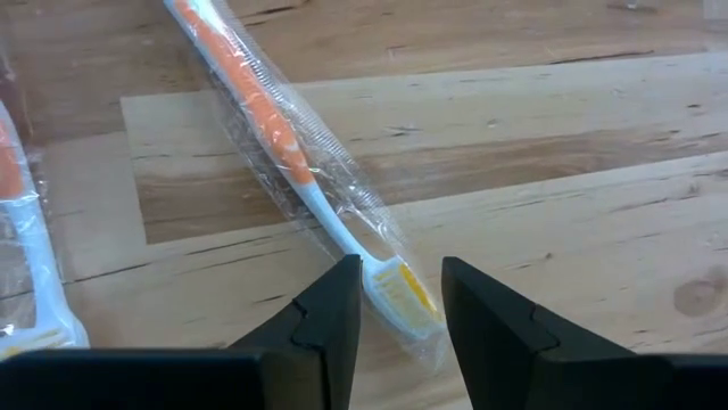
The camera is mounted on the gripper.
Operator: How far away does the orange toothbrush at (273, 136) sit from the point where this was shot (inches)? Use a full sentence.
Robot: From where the picture was taken, the orange toothbrush at (273, 136) is about 4.3 inches away.
Operator: The bench at (569, 171) and pixel (55, 130): which is further from the camera? Use a full sentence.
Robot: Of the bench at (569, 171) and pixel (55, 130), the camera is farther from the bench at (569, 171).
Operator: what depth is pixel (710, 259) at
Use inches. Use a full sentence.
Robot: Pixel (710, 259) lies at roughly 6.7 inches from the camera.
Operator: Given pixel (635, 237) and pixel (55, 195), return the one farther from the camera. Use a full sentence.
Robot: Of pixel (635, 237) and pixel (55, 195), the more distant from the viewpoint is pixel (635, 237).
Operator: What depth would a depth sensor at the camera report for pixel (68, 187) (inches)? Use a full sentence.
Robot: Seen from the camera, pixel (68, 187) lies at a depth of 4.0 inches.
Operator: distance the orange toothbrush at (273, 136) and the bench at (569, 171)
Use inches. Use a full sentence.
Robot: The vector from the orange toothbrush at (273, 136) to the bench at (569, 171) has a length of 4.5 inches.
Operator: How far back from the lens is pixel (321, 221) (inches)? Use a full sentence.
Robot: Pixel (321, 221) is at a depth of 4.7 inches.
